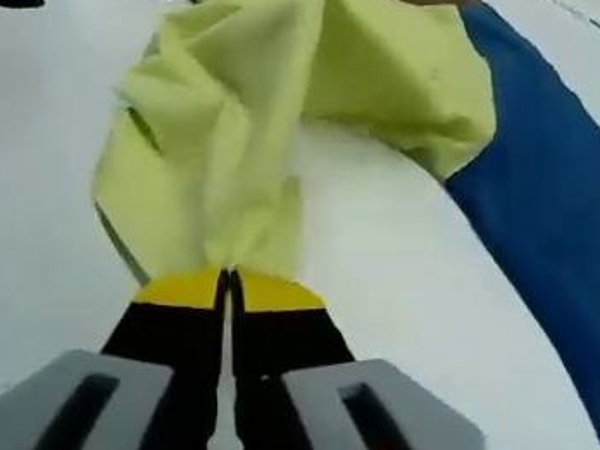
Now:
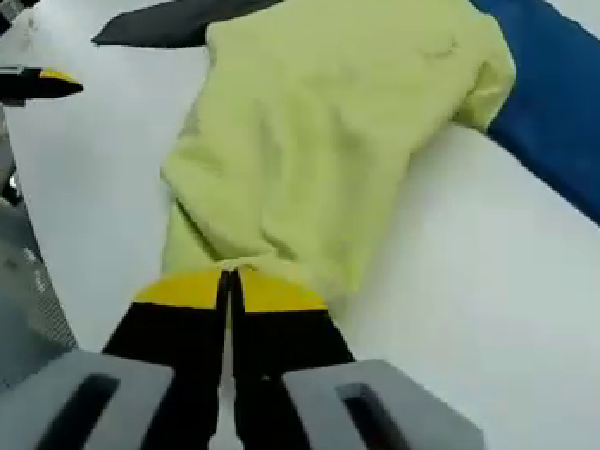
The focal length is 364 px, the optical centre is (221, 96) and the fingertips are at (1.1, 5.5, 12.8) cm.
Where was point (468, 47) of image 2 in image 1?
[450, 84]
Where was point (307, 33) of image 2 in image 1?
[289, 19]
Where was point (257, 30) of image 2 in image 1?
out of view
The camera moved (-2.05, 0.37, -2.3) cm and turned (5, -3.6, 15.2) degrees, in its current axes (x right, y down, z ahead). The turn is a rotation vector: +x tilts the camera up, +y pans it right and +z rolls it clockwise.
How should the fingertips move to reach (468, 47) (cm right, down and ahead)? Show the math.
In image 1: (450, 84)
Lens distortion: too large to triangulate
Estimated depth: about 21.2 cm
Right of the camera: about 17.3 cm
Down from the camera: about -3.5 cm
Offset = (right, down, depth) - fingertips = (17.3, -3.5, 21.2) - (1.1, 5.5, 12.8) = (16.2, -9.0, 8.4) cm
Between the fingers? no
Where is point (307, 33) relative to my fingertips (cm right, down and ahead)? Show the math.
In image 1: (289, 19)
Lens distortion: too large to triangulate
Estimated depth: about 31.9 cm
Right of the camera: about 7.8 cm
Down from the camera: about -5.7 cm
Offset = (right, down, depth) - fingertips = (7.8, -5.7, 31.9) - (1.1, 5.5, 12.8) = (6.7, -11.2, 19.1) cm
Between the fingers? no
